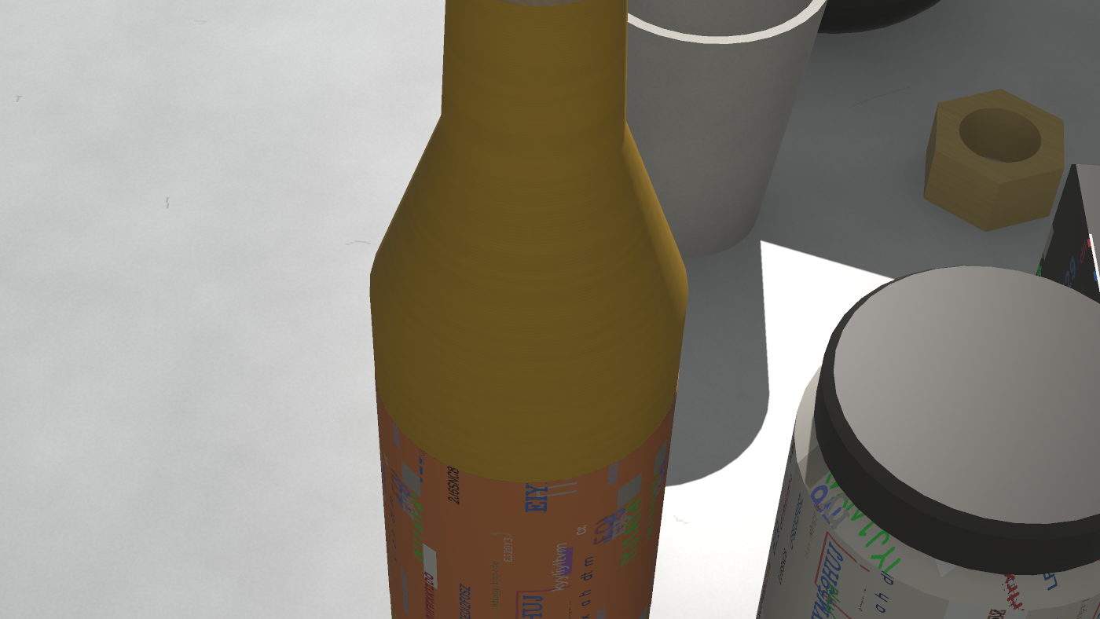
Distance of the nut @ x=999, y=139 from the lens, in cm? About 56.7 cm.
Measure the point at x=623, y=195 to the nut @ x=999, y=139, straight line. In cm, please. About 28.9 cm.
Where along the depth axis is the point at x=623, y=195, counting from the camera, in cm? About 31.0 cm.
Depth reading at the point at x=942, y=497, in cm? About 32.3 cm.
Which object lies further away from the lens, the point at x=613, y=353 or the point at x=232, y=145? The point at x=232, y=145.
